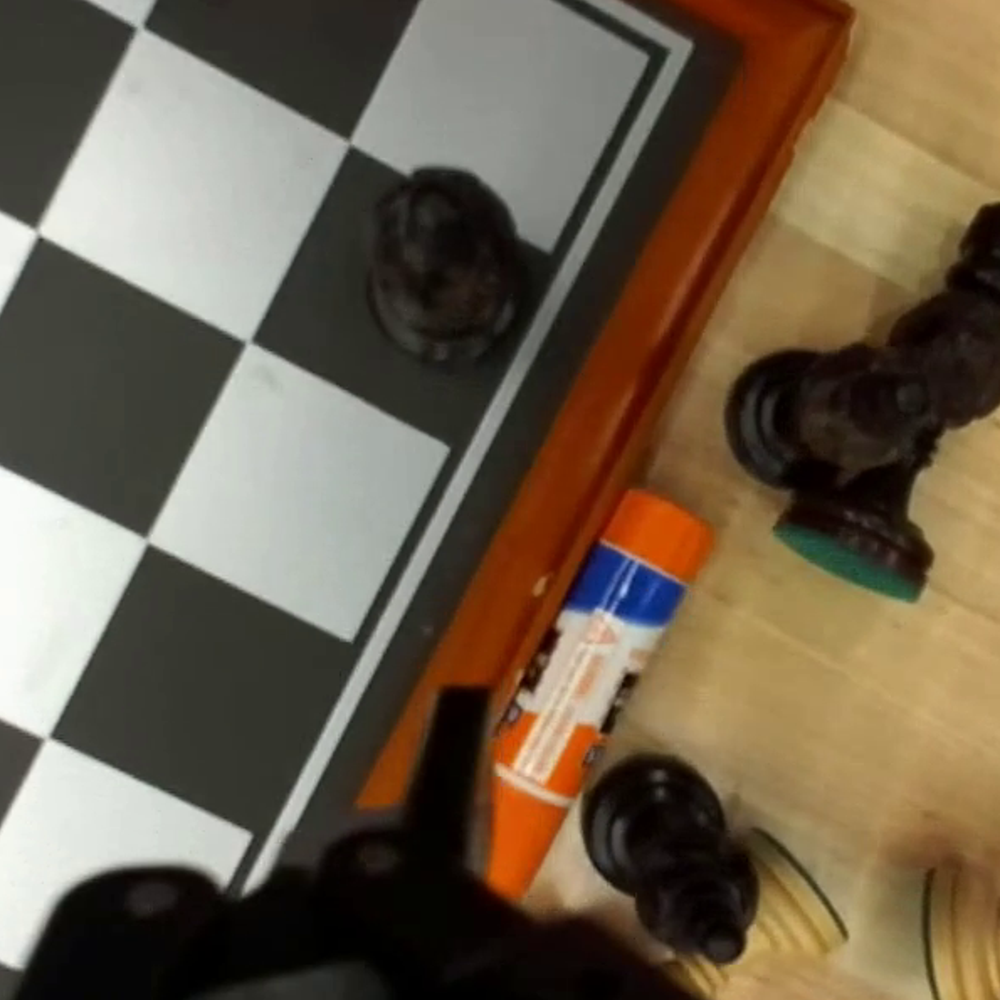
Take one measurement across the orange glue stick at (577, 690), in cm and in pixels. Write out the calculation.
True size ~ 1.9 cm
Opposite edges: (529, 664), (618, 712)
Apparent size = sqrt((618 - 529)**2 + (712 - 664)**2) = 101 px
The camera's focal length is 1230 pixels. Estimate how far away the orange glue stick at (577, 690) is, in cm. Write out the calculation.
Distance = focal length * true size / apparent size = 1230 * 1.9 / 101 = 23.1 cm
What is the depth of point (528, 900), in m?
0.250
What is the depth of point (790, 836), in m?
0.259
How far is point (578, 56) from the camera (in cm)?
22.1
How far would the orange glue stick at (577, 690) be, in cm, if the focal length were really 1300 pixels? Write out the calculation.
Distance = focal length * true size / apparent size = 1300 * 1.9 / 101 = 24.5 cm
